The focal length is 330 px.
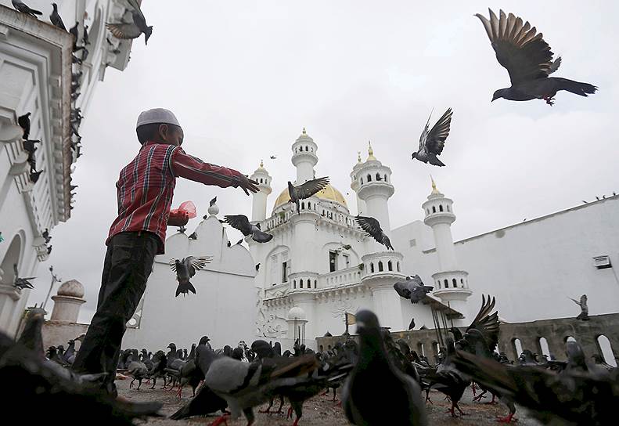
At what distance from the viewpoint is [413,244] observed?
1484 inches

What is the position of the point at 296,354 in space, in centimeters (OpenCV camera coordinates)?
(-24, 273, 632)

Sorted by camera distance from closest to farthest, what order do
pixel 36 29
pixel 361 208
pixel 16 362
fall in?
pixel 16 362, pixel 36 29, pixel 361 208

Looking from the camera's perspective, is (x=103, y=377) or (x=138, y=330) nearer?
(x=103, y=377)

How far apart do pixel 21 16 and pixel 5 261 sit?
7184mm

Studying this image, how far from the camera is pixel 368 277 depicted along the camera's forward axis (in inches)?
931

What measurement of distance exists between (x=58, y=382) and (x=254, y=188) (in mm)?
2381

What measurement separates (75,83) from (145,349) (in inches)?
381

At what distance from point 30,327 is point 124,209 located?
1113mm

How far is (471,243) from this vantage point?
3259cm

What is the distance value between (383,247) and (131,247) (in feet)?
93.4

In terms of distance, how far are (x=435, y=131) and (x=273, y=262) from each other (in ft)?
89.9

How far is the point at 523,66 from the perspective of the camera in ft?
16.5

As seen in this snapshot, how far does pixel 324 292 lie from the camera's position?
88.5 feet

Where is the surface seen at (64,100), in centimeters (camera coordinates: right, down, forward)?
(-593, -272, 792)

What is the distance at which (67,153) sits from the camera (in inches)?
387

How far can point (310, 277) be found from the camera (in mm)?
28062

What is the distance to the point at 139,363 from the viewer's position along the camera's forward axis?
750cm

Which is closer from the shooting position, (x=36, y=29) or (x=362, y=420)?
(x=362, y=420)

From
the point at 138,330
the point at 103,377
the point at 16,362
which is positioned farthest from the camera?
the point at 138,330

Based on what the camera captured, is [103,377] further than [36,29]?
No

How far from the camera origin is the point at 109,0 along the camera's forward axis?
1384 cm

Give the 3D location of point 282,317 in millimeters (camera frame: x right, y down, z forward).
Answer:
(-2289, 8987, 28141)
